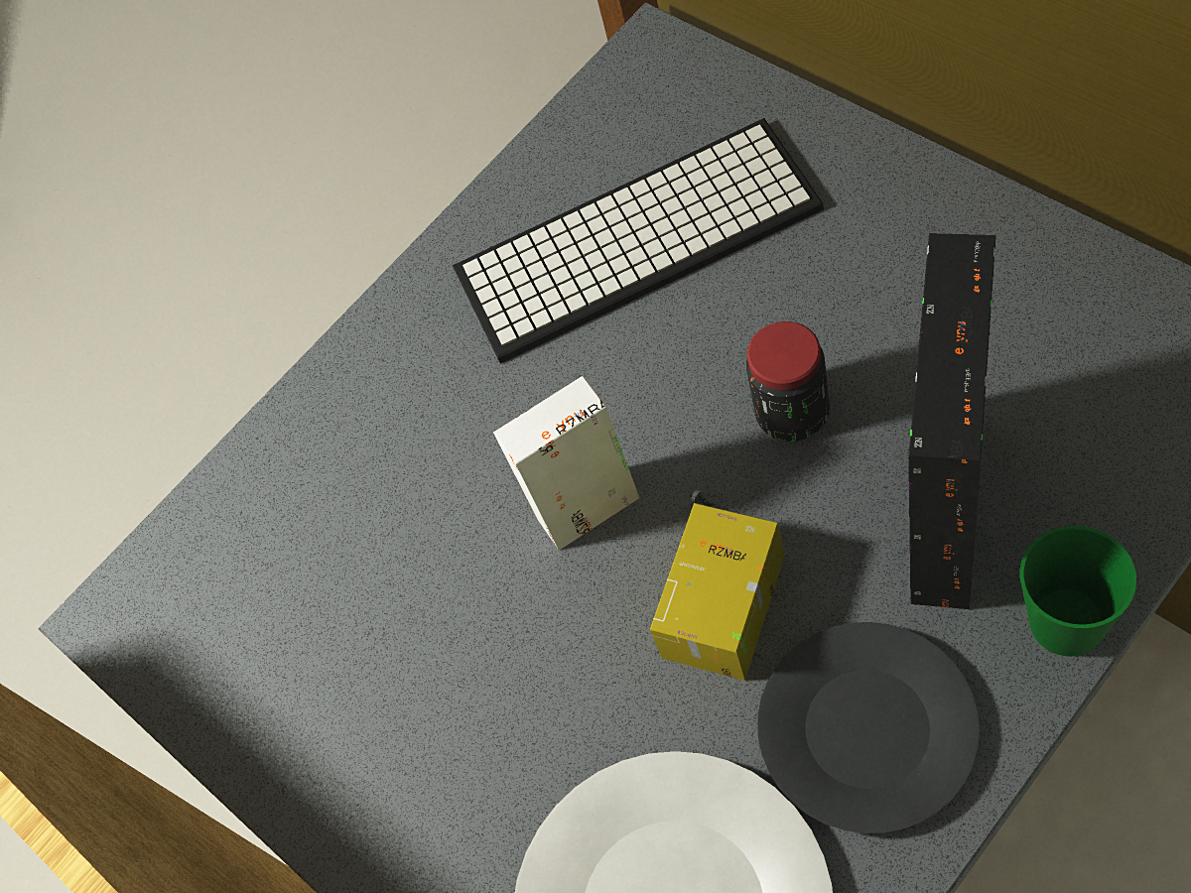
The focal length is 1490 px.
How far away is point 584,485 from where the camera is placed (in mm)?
1304

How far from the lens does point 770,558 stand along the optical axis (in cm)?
126.3

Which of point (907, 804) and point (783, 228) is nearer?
point (907, 804)

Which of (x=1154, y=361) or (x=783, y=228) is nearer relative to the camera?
(x=1154, y=361)

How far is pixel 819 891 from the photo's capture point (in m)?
1.163

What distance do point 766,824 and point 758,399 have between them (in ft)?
1.208

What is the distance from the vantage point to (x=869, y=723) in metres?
1.231

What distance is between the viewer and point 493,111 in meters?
2.734

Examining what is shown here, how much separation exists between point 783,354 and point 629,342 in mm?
211

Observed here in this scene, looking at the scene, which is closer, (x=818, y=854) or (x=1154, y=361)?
(x=818, y=854)

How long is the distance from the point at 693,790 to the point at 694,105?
741 millimetres

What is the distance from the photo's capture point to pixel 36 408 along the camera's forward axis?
8.543 ft

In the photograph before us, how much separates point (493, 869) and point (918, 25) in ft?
2.863

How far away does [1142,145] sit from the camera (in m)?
1.345

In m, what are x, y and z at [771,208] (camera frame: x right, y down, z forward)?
(0.175, -0.237, 1.483)

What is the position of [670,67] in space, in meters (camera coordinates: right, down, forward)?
(0.081, -0.412, 1.620)

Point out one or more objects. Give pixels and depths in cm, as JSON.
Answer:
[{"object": "keyboard", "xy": [635, 239], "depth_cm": 149.7}, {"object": "box", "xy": [949, 418], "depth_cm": 105.0}]

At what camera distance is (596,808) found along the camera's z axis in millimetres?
1232
